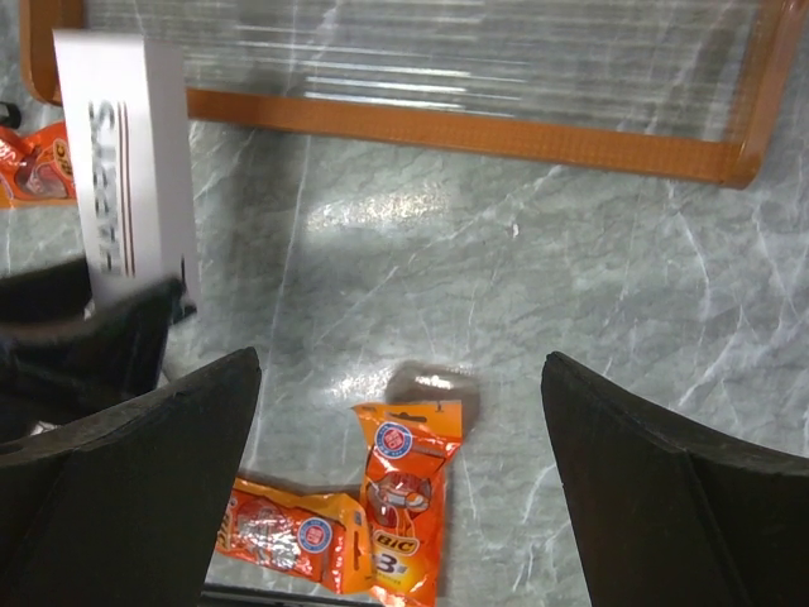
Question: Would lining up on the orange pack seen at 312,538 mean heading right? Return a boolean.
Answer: false

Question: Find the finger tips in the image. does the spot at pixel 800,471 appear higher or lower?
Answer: lower

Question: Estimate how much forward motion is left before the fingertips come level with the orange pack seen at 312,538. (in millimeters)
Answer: about 18 millimeters

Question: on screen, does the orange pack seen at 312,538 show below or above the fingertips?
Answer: below

